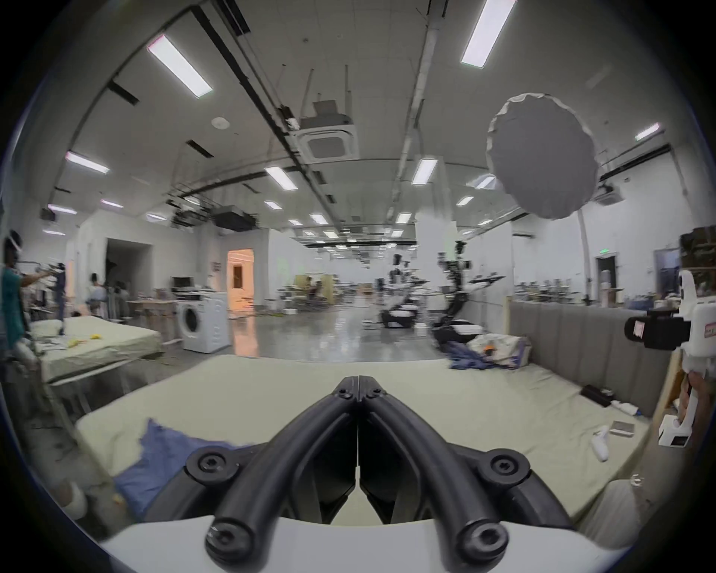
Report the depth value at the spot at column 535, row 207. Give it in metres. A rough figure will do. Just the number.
1.0
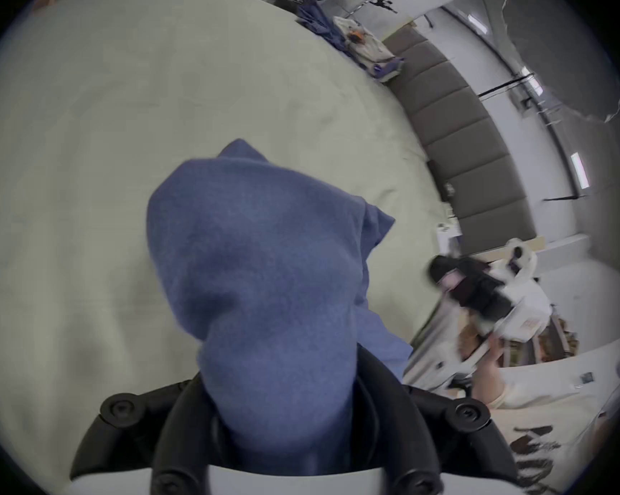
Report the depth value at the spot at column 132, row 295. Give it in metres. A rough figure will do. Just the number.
0.1
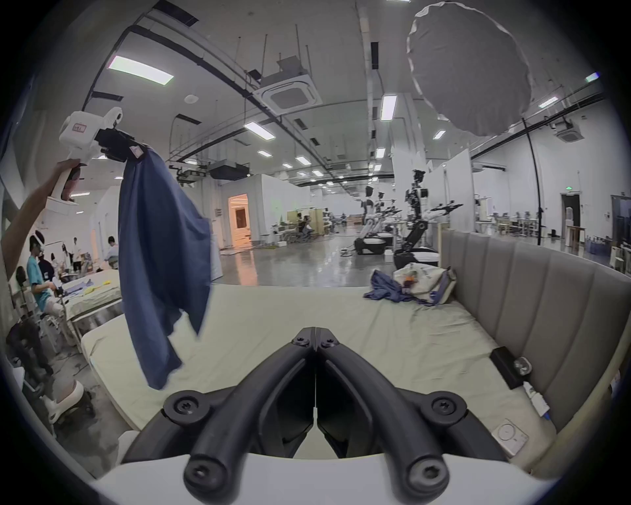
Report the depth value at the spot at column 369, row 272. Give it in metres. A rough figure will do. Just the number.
3.0
